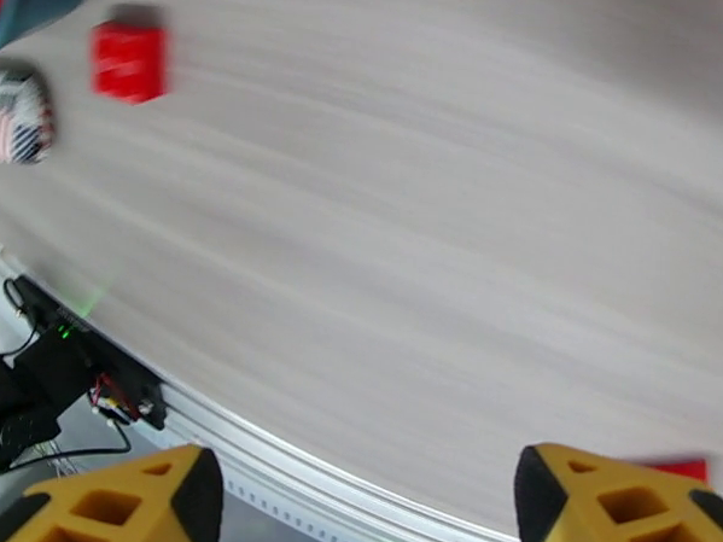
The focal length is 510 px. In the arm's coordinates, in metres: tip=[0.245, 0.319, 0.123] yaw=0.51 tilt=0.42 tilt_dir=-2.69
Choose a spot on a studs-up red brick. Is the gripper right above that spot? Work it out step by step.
Studs-up red brick: pixel (127, 52)
Where the gripper would land: (505, 236)
Error right in the picture ≈ -0.160 m
Error up in the picture ≈ 0.068 m
Picture right, in the arm's axes = (cos(yaw), sin(yaw)) = (cos(0.51), sin(0.51)) = (0.873, 0.488)
Picture up, in the arm's axes = (-sin(yaw), cos(yaw)) = (-0.488, 0.873)
Move = error right × picture right + error up × picture up = -0.160 × (0.873, 0.488) + 0.068 × (-0.488, 0.873) = (-0.173, -0.019) m
New position = tip + move = (0.245, 0.319) + (-0.173, -0.019) = (0.072, 0.300) m
Length of the move = √((-0.173)² + (-0.019)²) = 0.174 m
Lined up (within 0.02 m)? 0.174 ≥ 0.02, so no
